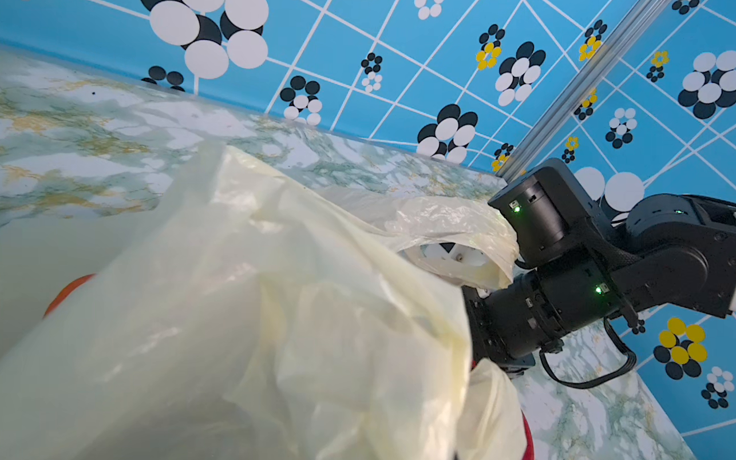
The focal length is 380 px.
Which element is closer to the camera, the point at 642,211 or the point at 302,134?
the point at 642,211

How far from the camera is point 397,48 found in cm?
62.5

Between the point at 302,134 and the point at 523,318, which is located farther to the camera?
the point at 302,134

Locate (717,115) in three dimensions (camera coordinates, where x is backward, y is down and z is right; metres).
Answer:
(-0.608, -0.191, 0.633)

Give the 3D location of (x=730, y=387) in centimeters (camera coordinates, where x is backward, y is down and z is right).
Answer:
(-60.3, 24.4, 60.0)

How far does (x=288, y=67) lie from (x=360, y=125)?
175mm

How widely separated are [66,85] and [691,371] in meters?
1.001

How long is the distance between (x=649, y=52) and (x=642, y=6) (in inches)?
3.53

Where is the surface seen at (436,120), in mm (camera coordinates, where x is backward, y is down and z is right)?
(-771, -216, 147)

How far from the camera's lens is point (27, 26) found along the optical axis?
0.468 metres

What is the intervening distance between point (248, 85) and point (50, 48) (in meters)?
0.226

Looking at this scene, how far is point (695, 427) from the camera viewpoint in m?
0.643

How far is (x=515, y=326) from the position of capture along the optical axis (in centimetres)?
31.7

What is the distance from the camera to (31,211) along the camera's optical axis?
35.8 centimetres

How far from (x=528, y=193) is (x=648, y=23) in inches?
28.05

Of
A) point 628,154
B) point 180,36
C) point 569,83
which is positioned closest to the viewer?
point 180,36

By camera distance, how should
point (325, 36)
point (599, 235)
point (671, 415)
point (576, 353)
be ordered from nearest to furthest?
point (599, 235) < point (325, 36) < point (576, 353) < point (671, 415)

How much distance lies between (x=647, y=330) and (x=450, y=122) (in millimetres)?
540

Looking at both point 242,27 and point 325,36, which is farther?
point 325,36

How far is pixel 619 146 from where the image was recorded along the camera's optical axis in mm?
746

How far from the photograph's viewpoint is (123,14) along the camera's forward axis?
0.482m

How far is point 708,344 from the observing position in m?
0.628

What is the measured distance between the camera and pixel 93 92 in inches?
18.31
